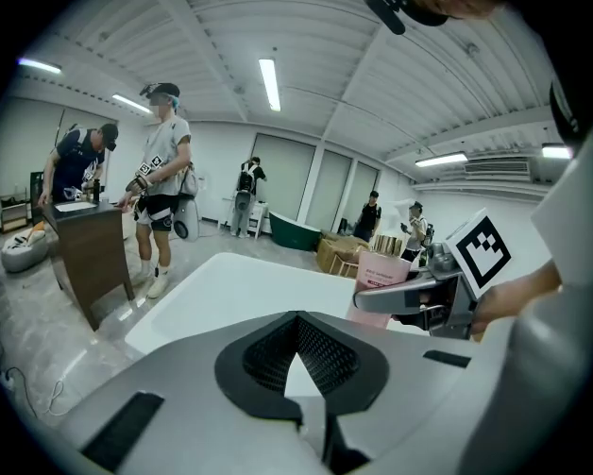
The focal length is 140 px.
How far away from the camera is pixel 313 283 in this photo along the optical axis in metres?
0.952

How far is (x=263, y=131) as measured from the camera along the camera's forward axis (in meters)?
3.165

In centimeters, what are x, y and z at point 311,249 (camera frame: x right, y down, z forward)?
(36.6, 30.8, 354.5)

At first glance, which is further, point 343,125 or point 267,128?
point 267,128

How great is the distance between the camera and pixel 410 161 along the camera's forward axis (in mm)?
2807

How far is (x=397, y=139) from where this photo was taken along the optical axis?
2.338m

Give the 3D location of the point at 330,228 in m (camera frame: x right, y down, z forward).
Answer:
(0.962, -0.265, 3.922)

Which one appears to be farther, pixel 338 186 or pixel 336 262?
pixel 338 186

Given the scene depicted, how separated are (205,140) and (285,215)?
310.9 centimetres

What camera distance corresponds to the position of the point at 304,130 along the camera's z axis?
2992mm

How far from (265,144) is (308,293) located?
12.343 ft

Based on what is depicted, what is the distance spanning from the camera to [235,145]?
10.520 feet

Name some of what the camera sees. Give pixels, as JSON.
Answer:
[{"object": "bottle", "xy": [381, 279]}]

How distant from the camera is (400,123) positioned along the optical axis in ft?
6.072

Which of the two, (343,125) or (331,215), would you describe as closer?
(343,125)

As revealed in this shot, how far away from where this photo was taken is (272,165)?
3424 millimetres

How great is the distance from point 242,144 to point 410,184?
4.916 metres

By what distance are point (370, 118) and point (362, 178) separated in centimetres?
167.7
